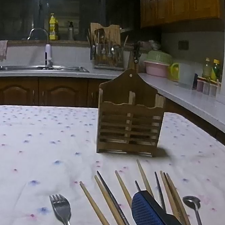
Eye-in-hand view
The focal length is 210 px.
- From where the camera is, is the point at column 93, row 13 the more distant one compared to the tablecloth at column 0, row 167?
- Yes.
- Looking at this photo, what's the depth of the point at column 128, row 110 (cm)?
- The camera is 44.4cm from the point at column 128, row 110.
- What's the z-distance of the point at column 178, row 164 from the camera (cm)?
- 45.9cm.
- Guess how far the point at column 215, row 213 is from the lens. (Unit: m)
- That's 0.306m.
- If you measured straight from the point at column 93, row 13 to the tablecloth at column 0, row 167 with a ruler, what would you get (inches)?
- roughly 80.3in
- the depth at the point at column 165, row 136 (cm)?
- About 61.3cm from the camera.
